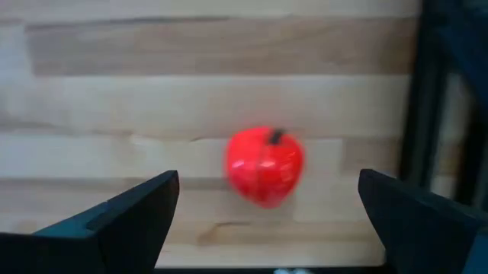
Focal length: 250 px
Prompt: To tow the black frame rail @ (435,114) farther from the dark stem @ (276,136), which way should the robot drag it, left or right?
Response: Right.

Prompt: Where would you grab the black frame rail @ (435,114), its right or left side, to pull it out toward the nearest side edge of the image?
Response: Right.

